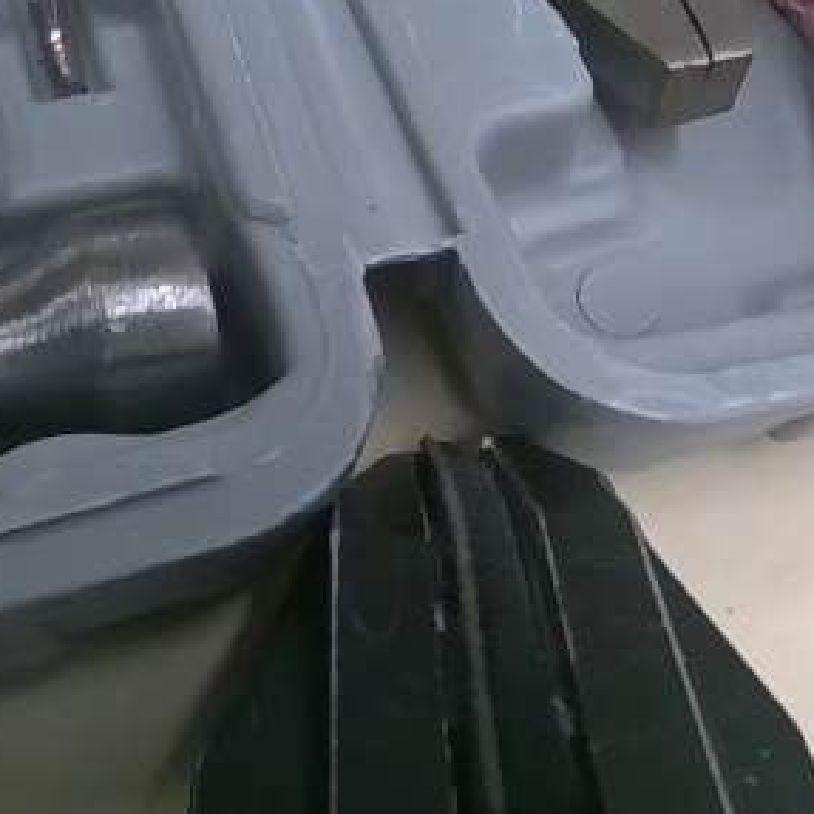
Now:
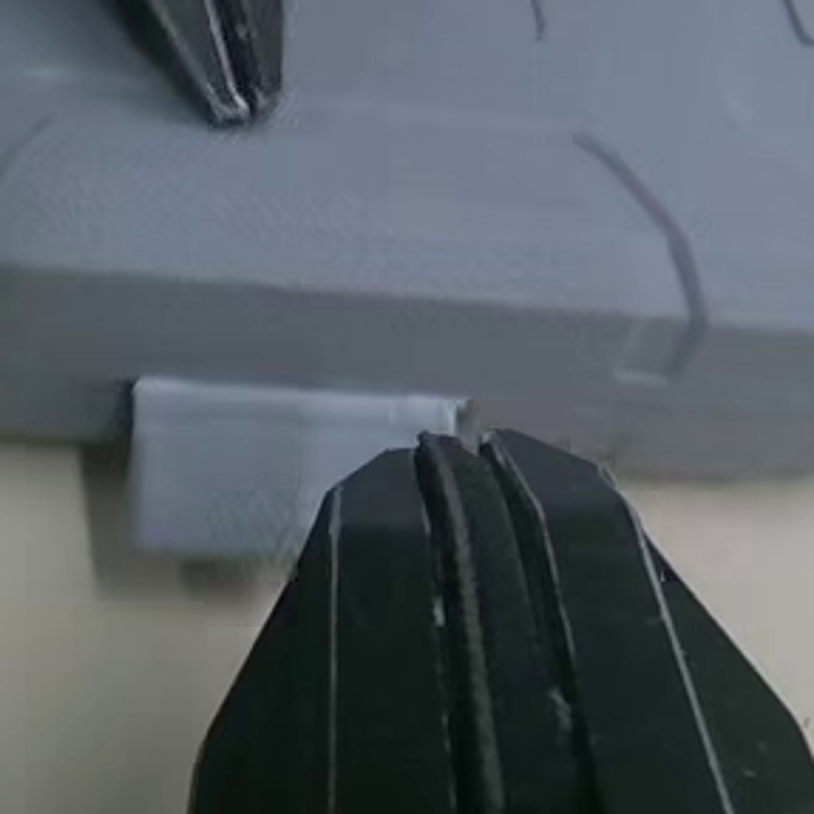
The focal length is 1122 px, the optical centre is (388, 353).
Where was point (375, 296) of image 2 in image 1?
moved
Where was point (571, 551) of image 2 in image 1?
on the gripper
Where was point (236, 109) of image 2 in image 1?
moved
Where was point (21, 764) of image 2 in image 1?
out of view
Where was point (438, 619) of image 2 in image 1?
on the gripper
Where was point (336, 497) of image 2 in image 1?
on the gripper
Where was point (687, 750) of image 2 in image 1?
on the gripper
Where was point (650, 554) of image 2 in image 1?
on the gripper
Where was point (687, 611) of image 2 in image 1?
on the gripper
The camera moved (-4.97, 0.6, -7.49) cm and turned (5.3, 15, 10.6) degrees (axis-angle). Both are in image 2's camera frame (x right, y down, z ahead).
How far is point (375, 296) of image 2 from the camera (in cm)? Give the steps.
Same point in image 1: it moved, so can't triangulate
Depth ≈ 12.2 cm
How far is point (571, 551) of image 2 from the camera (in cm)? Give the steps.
Same point in image 1: it moves with the camera, so can't triangulate
Depth ≈ 7.1 cm
